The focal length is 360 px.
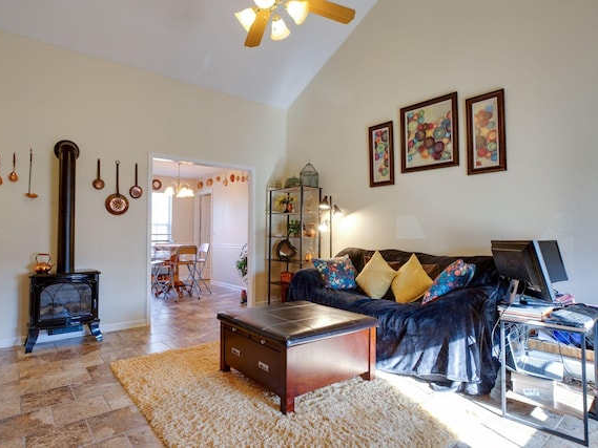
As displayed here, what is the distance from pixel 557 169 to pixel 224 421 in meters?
3.08

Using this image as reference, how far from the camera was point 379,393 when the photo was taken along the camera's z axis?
252 cm

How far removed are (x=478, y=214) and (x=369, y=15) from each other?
273 centimetres

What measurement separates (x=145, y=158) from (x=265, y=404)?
3.15 m

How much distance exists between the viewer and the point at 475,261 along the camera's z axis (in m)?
3.18

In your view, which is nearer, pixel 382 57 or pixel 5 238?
pixel 5 238

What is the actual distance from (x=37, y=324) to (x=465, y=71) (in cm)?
466

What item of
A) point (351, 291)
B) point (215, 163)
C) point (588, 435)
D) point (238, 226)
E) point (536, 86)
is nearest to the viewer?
point (588, 435)

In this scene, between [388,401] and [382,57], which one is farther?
[382,57]

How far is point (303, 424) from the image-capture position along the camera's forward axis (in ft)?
6.91

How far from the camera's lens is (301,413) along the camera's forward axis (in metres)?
2.22

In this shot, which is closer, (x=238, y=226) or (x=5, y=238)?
(x=5, y=238)

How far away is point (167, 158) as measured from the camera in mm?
4429

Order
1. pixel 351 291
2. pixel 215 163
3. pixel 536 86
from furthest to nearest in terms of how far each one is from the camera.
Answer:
pixel 215 163
pixel 351 291
pixel 536 86

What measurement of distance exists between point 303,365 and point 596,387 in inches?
68.5

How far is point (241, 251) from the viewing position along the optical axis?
6882 mm

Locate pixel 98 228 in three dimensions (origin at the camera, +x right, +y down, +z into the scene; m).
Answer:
(-2.19, 0.05, 3.92)

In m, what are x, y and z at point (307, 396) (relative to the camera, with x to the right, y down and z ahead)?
(0.05, 1.16, 2.46)

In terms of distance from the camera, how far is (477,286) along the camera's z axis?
9.47ft

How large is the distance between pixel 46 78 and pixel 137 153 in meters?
1.10

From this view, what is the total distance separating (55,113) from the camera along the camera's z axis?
3.67m

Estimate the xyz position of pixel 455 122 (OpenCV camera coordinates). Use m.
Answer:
(1.52, -0.99, 3.59)

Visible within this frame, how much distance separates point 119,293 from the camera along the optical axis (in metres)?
4.05
